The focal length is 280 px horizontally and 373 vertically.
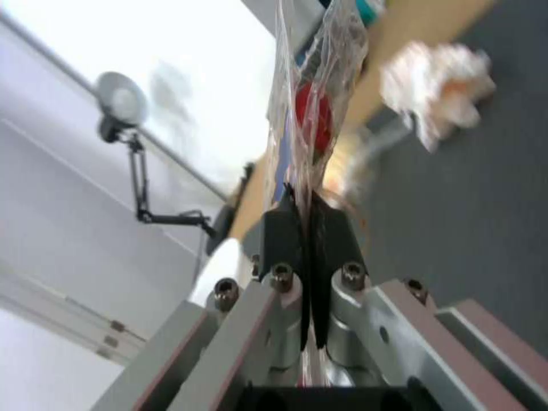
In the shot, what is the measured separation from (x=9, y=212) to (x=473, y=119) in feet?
4.339

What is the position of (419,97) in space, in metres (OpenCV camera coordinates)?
(0.168, -0.094, 0.324)

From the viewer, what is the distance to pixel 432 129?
29.0cm

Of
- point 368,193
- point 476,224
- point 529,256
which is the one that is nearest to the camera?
point 529,256

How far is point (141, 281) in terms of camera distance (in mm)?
1118

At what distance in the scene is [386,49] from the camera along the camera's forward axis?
1.628 ft

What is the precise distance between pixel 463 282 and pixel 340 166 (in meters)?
0.190

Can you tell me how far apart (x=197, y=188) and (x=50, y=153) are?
634mm

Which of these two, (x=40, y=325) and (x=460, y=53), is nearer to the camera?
(x=460, y=53)

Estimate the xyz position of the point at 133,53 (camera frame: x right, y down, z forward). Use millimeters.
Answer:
(-416, -333, 810)

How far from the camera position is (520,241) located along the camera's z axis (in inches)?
8.03

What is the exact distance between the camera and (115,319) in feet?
3.278

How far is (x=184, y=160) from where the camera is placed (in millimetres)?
1039

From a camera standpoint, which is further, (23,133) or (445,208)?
(23,133)

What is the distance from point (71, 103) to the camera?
961 millimetres

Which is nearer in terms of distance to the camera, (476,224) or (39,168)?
(476,224)

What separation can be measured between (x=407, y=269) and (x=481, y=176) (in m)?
0.090

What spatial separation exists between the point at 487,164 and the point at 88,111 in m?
1.123

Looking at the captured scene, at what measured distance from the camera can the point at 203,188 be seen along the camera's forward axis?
41.44 inches

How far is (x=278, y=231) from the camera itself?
116 mm

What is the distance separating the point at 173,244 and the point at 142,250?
14.0 cm

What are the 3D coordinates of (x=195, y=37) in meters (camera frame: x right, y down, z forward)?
(-0.212, -0.332, 0.732)

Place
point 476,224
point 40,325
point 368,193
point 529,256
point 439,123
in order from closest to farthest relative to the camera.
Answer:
1. point 529,256
2. point 476,224
3. point 439,123
4. point 368,193
5. point 40,325
